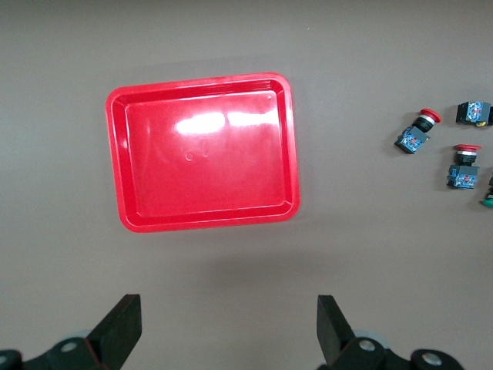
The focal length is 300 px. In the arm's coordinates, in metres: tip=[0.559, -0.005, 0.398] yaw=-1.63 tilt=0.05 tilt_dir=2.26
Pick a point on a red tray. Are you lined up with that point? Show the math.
Red tray: pixel (200, 84)
Spot straight below the gripper: (250, 196)
Offset right in the image ~ -0.083 m
Offset up in the image ~ 0.199 m
Image right, in the arm's axes = (cos(yaw), sin(yaw)) = (cos(-1.63), sin(-1.63)) = (-0.059, -0.998)
Image up, in the arm's axes = (-sin(yaw), cos(yaw)) = (0.998, -0.059)
Move = offset right * image right + offset up * image up = -0.083 * (-0.059, -0.998) + 0.199 * (0.998, -0.059) = (0.203, 0.071) m
Goal = tip + move = (0.559, -0.005) + (0.203, 0.071) = (0.762, 0.066) m
Distance to move = sqrt(0.203**2 + 0.071**2) = 0.215 m
Lined up (within 0.02 m)? 0.215 >= 0.02, so no
